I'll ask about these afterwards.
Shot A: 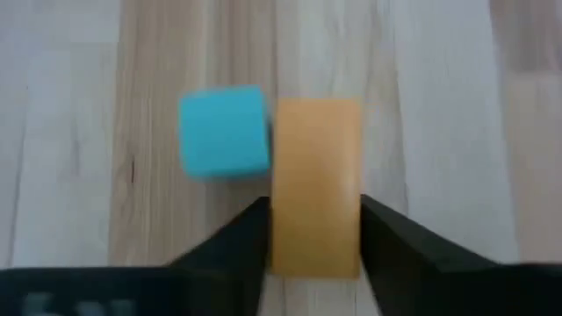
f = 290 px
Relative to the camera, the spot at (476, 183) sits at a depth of 12 cm.
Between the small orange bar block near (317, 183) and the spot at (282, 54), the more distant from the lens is the spot at (282, 54).
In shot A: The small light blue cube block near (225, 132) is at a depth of 10 cm.
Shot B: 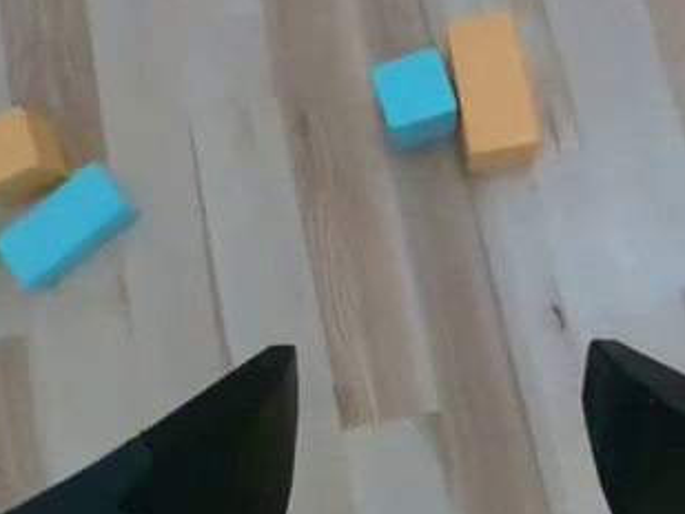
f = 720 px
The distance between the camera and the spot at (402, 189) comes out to 33 cm.
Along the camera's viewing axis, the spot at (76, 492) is 6 cm out.
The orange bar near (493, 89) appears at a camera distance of 30 cm.
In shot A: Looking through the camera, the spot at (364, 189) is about 12 cm away.
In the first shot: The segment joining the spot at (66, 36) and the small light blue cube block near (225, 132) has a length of 11 cm.
